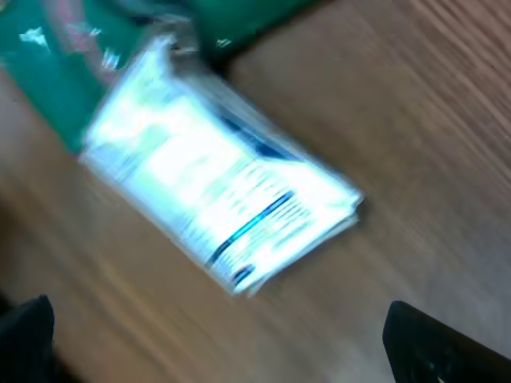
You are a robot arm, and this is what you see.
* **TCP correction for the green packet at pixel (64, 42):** left by 3.0 in, then up by 2.7 in
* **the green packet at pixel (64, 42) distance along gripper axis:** 4.4 in
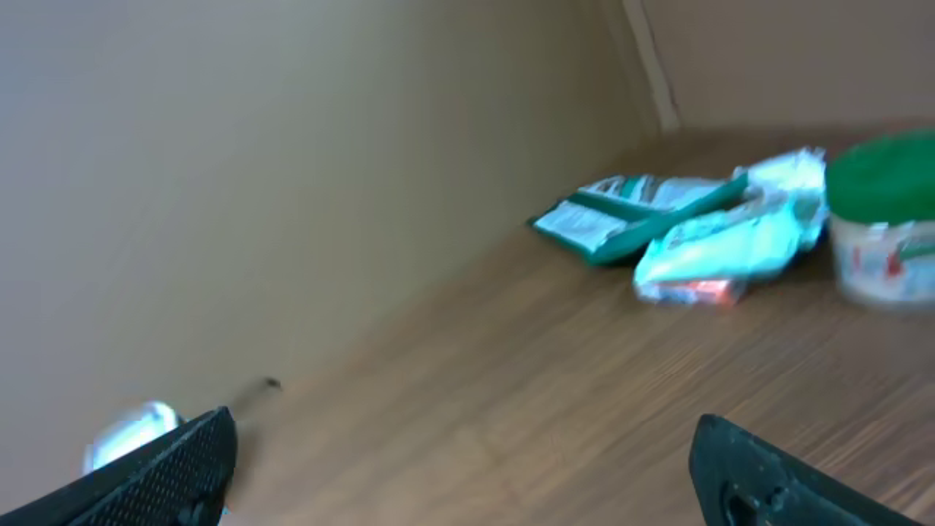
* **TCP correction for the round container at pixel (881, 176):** right by 9.4 in, then up by 0.2 in
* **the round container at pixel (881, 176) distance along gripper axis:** 7.7 in
